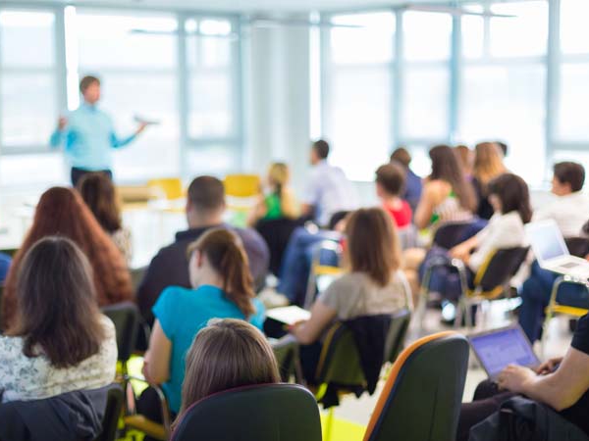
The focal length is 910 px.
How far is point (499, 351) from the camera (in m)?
3.502
